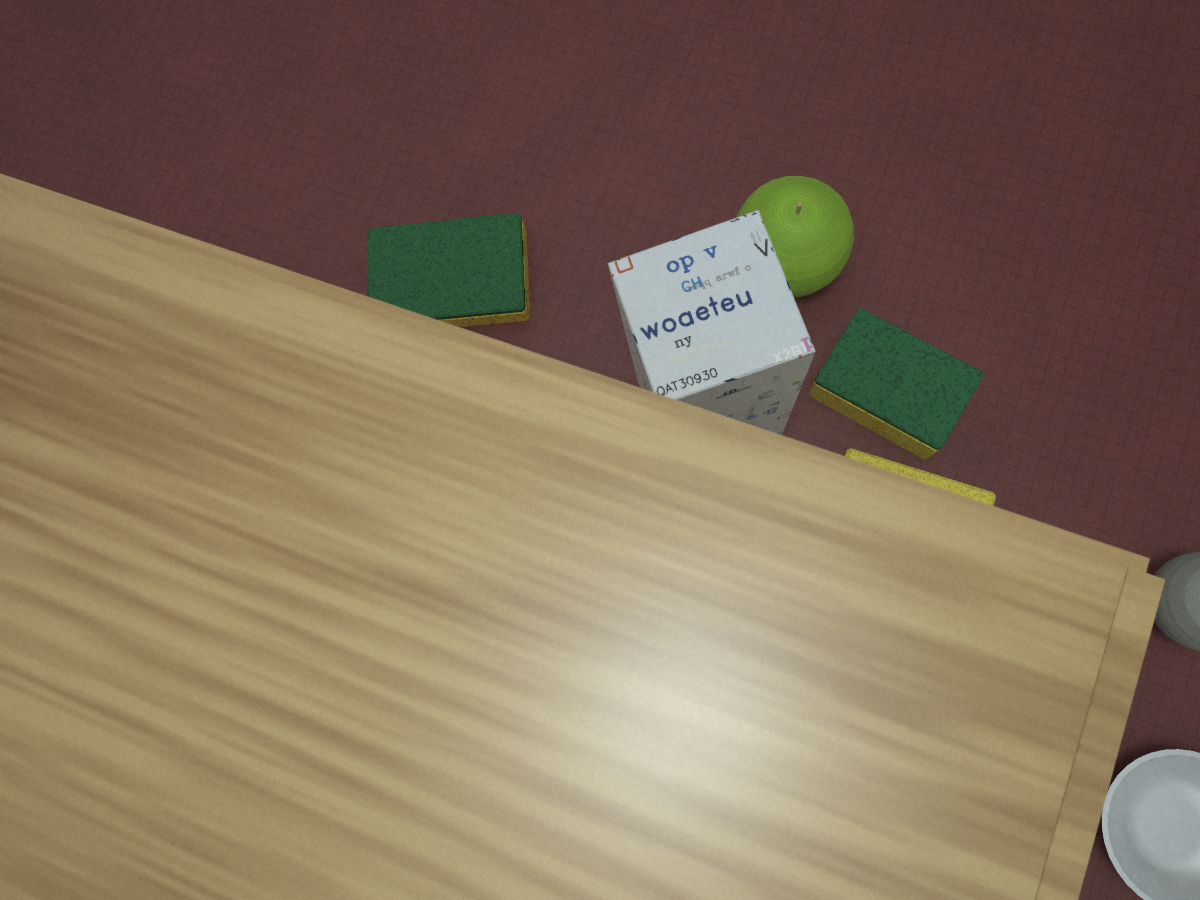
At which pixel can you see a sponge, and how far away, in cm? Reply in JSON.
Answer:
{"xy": [453, 269], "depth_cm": 61.3}

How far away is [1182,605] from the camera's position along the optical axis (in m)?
0.499

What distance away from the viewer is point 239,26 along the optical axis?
70.2cm

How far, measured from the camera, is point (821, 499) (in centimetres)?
20.9

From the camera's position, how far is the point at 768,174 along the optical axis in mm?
628

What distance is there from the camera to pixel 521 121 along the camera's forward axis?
25.90 inches

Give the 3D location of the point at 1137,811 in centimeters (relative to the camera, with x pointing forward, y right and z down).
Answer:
(51.9, 31.2, 21.0)

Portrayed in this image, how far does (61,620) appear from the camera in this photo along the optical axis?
0.736 feet

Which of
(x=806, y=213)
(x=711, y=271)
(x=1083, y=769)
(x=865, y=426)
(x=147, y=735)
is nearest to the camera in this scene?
(x=1083, y=769)

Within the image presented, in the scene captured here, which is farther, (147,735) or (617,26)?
(617,26)

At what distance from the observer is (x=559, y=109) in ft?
2.154

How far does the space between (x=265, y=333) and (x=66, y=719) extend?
107 millimetres

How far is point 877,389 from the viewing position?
55.1 centimetres

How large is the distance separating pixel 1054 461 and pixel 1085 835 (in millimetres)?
428

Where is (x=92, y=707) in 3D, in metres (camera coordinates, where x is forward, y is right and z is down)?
(0.219, -0.124, 0.063)

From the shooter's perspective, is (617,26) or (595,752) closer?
(595,752)

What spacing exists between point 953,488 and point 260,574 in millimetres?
443

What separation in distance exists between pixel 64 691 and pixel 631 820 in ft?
0.469
